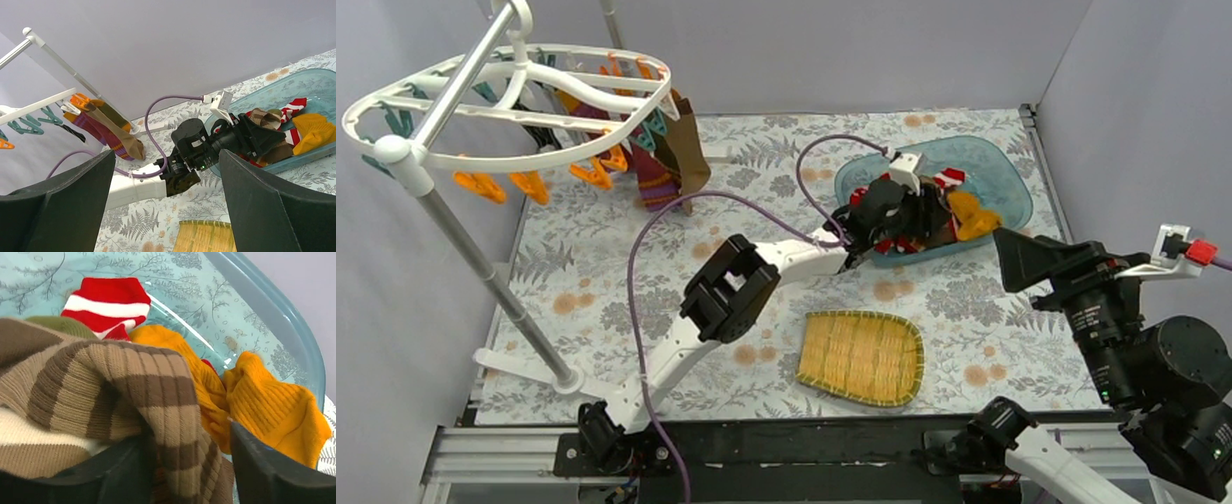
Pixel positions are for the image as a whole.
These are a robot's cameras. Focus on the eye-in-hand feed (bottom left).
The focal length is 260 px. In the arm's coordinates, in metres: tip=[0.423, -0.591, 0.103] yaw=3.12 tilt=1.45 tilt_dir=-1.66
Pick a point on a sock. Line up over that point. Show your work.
Sock: at (123, 387)
Spot straight below the gripper: (150, 458)
Offset right in the image ≈ -0.052 m
Offset up in the image ≈ -0.014 m (as if seen from straight overhead; perspective puts the point's pixel above the landing spot)
Image right, in the arm's axes = (cos(yaw), sin(yaw)) = (cos(3.12), sin(3.12)) = (-1.000, 0.022)
Image up, in the arm's axes = (-sin(yaw), cos(yaw)) = (-0.022, -1.000)
Move = offset right * image right + offset up * image up = -0.052 * (-1.000, 0.022) + (-0.014) * (-0.022, -1.000) = (0.052, 0.013) m
Target = tip + move = (0.423, -0.591) + (0.052, 0.013) = (0.475, -0.578) m
Distance to move = sqrt(0.052^2 + 0.013^2) = 0.054 m
Lined up already (within 0.02 m)? 0.054 >= 0.02, so no
